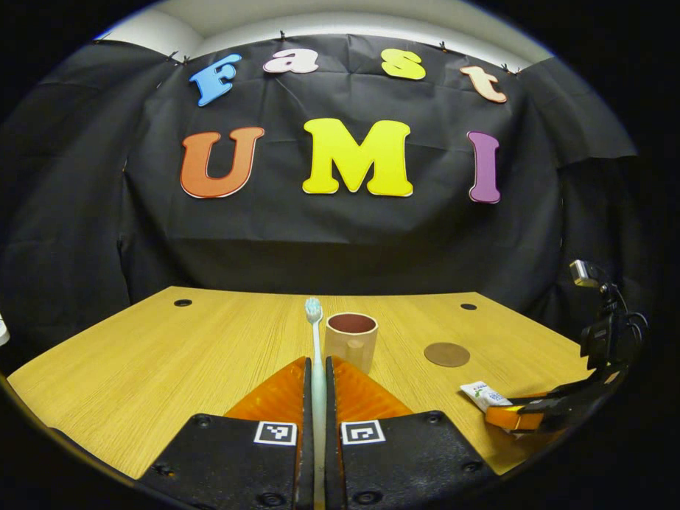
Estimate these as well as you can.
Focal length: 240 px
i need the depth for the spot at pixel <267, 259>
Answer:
661 millimetres
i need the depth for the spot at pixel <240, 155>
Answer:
634 millimetres
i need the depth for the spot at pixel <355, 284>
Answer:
698 millimetres
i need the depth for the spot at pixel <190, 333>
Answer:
362 millimetres
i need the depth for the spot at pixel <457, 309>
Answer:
565 millimetres
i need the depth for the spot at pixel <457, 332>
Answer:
440 millimetres
